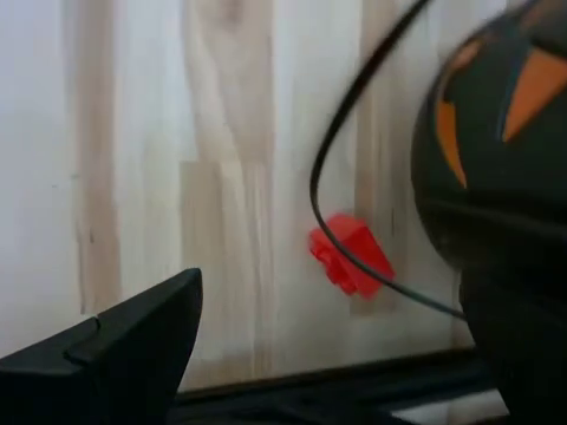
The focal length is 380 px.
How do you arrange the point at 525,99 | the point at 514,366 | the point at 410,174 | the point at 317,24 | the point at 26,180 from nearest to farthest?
the point at 514,366, the point at 525,99, the point at 26,180, the point at 317,24, the point at 410,174

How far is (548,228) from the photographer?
0.346ft

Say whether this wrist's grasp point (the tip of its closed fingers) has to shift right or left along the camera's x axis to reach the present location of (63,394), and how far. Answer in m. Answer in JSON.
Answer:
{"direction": "left", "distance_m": 0.046}

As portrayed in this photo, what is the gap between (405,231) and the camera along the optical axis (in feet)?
0.682

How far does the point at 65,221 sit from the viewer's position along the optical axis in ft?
0.530

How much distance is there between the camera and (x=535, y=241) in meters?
0.111

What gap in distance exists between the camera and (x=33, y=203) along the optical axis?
0.157 m

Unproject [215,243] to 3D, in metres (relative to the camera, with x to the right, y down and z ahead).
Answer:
(-0.031, 0.015, 0.180)

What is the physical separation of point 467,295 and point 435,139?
0.255 ft

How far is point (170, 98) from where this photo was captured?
0.544ft

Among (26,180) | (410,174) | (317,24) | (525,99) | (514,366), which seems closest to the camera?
(514,366)

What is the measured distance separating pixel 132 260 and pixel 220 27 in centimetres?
10.8

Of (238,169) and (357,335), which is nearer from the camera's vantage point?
(238,169)

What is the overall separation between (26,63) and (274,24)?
0.101m

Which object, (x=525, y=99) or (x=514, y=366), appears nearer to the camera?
(x=514, y=366)

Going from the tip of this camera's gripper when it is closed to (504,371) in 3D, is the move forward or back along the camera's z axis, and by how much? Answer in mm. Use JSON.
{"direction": "back", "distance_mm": 24}

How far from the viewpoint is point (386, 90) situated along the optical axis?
193mm

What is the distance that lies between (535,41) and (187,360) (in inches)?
5.47

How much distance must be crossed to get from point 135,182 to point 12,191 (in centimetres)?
4.5

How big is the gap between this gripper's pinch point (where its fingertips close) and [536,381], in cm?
5.2

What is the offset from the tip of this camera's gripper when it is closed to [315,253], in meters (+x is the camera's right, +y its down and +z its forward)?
(0.000, -0.001, 0.072)

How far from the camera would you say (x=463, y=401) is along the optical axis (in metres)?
0.212

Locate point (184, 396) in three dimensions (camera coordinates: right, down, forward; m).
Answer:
(-0.046, 0.086, 0.179)

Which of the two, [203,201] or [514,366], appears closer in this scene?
[514,366]

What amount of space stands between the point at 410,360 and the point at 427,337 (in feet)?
0.058

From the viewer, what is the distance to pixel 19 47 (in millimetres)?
148

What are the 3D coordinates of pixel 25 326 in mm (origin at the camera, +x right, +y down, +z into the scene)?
(-107, 48, 163)
